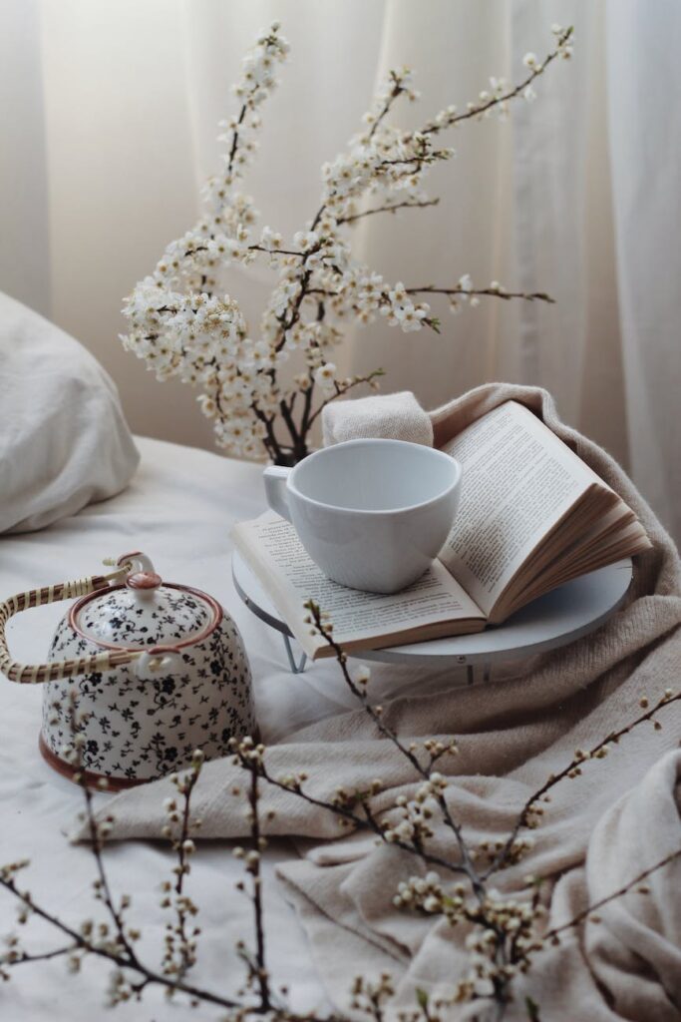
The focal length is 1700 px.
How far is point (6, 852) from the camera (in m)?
0.944
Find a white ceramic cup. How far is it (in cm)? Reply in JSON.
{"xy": [369, 509], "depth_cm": 111.4}
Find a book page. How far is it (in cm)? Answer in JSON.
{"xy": [336, 598], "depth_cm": 103.7}
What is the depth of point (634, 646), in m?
1.034
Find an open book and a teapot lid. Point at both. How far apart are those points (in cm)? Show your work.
Open book: pixel (481, 548), depth ≈ 106.5 cm
Teapot lid: pixel (145, 611), depth ≈ 99.8 cm
Gap in the image plane ≈ 20.5 cm
Depth gap = 106.5 - 99.8 = 6.7 cm
Straight-line distance = √(gap in the image plane² + depth gap²) = √(20.5² + 6.7²) = 21.6 cm
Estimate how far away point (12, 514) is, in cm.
129.4
